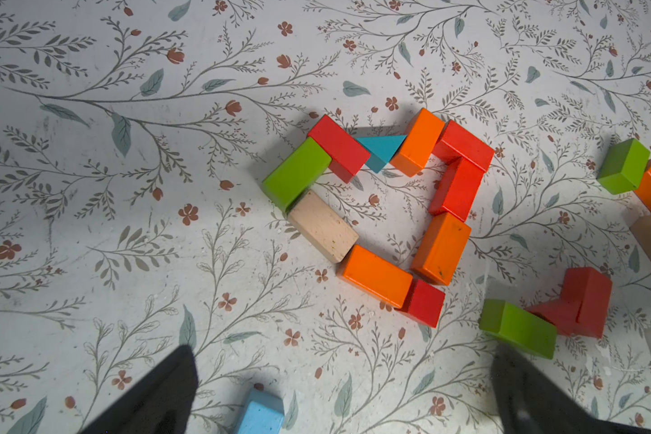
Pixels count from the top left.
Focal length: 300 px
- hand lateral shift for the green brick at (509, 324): 154 mm to the right
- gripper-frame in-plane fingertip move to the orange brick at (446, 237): 99 mm to the right / 82 mm down
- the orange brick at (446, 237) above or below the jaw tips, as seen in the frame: above
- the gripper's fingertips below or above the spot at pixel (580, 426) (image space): above
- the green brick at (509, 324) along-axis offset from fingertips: 134 mm
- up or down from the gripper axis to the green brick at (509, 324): down
